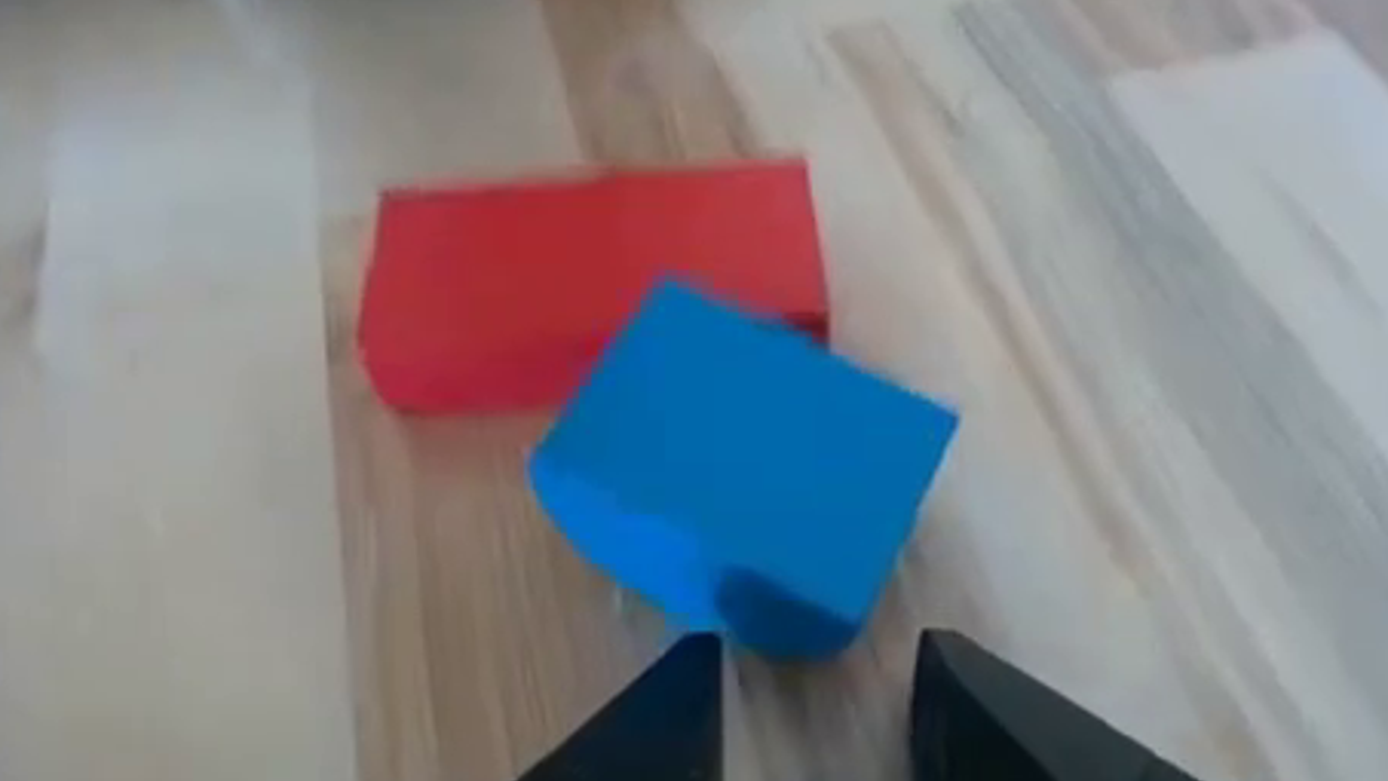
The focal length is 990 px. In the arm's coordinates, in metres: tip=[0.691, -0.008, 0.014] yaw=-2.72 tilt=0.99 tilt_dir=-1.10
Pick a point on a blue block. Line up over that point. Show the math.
Blue block: at (746, 479)
Going straight down, the gripper lands at: (824, 674)
Offset right in the picture ≈ -0.006 m
Offset up in the picture ≈ 0.003 m
Picture right, in the arm's axes = (cos(yaw), sin(yaw)) = (cos(-2.72), sin(-2.72)) = (-0.912, -0.409)
Picture up, in the arm's axes = (-sin(yaw), cos(yaw)) = (0.409, -0.912)
Move = offset right · picture right + offset up · picture up = -0.006 · (-0.912, -0.409) + 0.003 · (0.409, -0.912) = (0.007, 0.000) m
Goal = tip + move = (0.691, -0.008) + (0.007, 0.000) = (0.698, -0.008) m
Distance to move = √(0.007² + 0.000²) = 0.007 m
Lined up before the move (within 0.02 m)? 0.007 < 0.02, so yes
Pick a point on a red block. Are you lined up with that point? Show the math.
Red block: at (592, 274)
Going straight down, the gripper lands at: (824, 674)
Offset right in the picture ≈ -0.023 m
Offset up in the picture ≈ 0.036 m
Picture right, in the arm's axes = (cos(yaw), sin(yaw)) = (cos(-2.72), sin(-2.72)) = (-0.912, -0.409)
Picture up, in the arm's axes = (-sin(yaw), cos(yaw)) = (0.409, -0.912)
Move = offset right · picture right + offset up · picture up = -0.023 · (-0.912, -0.409) + 0.036 · (0.409, -0.912) = (0.036, -0.023) m
Goal = tip + move = (0.691, -0.008) + (0.036, -0.023) = (0.727, -0.031) m
Distance to move = √(0.036² + (-0.023)²) = 0.043 m
Lined up (within 0.02 m)? 0.043 ≥ 0.02, so no
